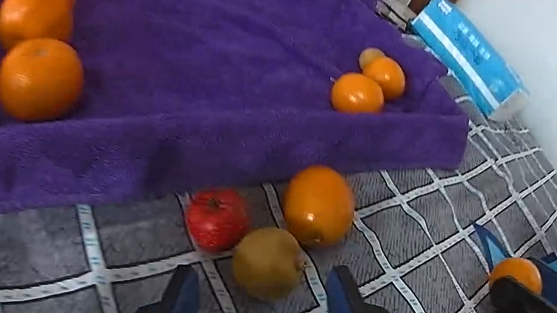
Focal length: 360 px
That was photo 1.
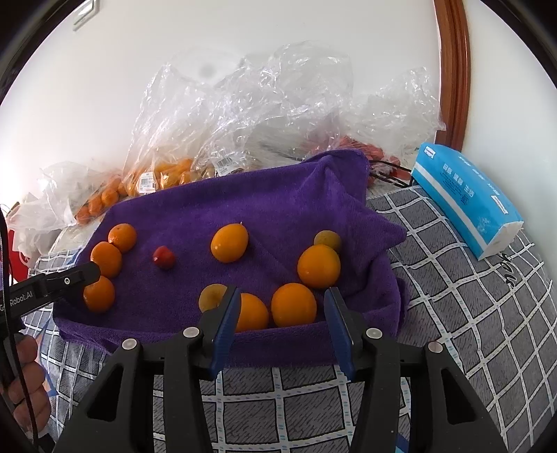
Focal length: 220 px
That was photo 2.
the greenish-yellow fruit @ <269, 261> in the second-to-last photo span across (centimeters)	2.7
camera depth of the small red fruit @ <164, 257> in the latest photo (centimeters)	19.0
